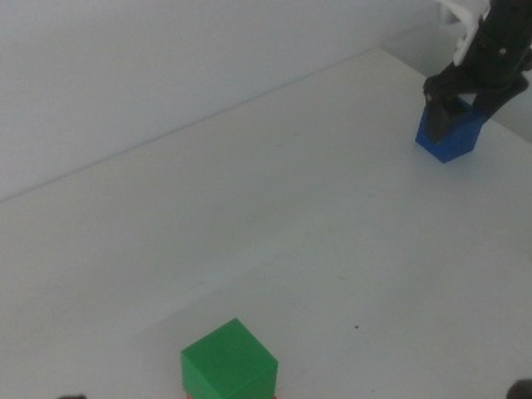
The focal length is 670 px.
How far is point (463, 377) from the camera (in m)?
0.61
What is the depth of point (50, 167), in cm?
73.3
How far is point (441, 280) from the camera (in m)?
0.69
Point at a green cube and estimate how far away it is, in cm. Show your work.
Pixel: (229, 367)
Endpoints: (194, 398), (264, 348)
Size in pixels = sqrt((264 - 194)**2 + (398 - 348)**2) = 86 px
Physical size ~ 6.6 cm
Distance from the camera = focal length * physical size / size in pixels = 670 * 6.6 / 86 = 51.4 cm
